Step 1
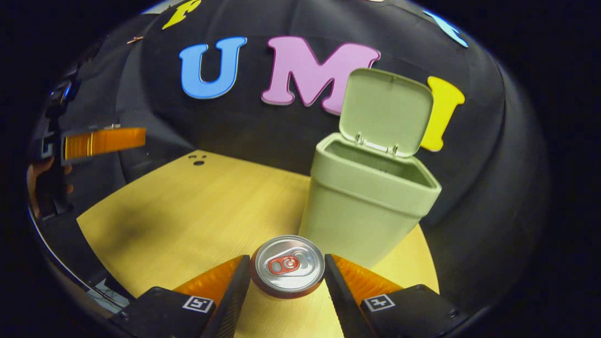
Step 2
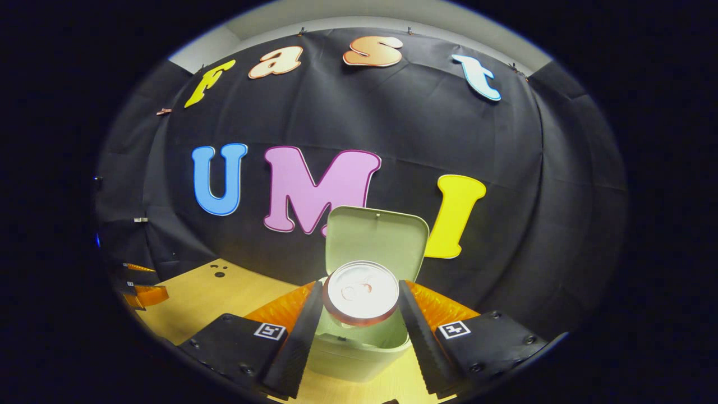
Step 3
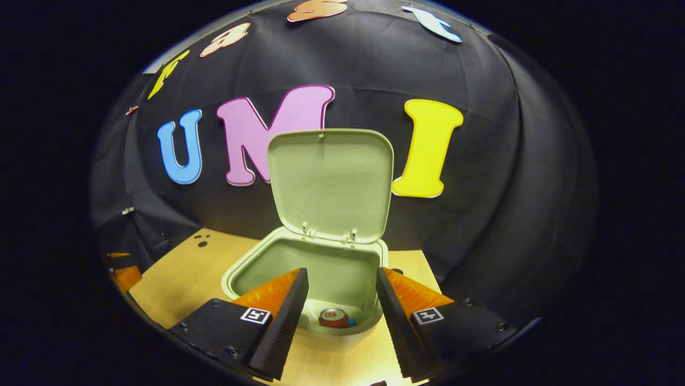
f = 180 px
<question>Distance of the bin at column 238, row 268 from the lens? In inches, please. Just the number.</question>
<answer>7.7</answer>
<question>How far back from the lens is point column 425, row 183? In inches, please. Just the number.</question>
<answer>16.8</answer>
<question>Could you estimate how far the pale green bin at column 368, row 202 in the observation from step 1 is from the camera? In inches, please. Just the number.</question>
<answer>9.1</answer>
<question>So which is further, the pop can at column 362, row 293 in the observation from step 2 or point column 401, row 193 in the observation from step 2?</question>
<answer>point column 401, row 193 in the observation from step 2</answer>
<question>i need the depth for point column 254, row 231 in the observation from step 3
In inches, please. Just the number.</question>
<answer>24.1</answer>
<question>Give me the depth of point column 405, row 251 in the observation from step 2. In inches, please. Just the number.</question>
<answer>12.5</answer>
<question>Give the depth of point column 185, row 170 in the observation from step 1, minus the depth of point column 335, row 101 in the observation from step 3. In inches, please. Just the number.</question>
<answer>12.2</answer>
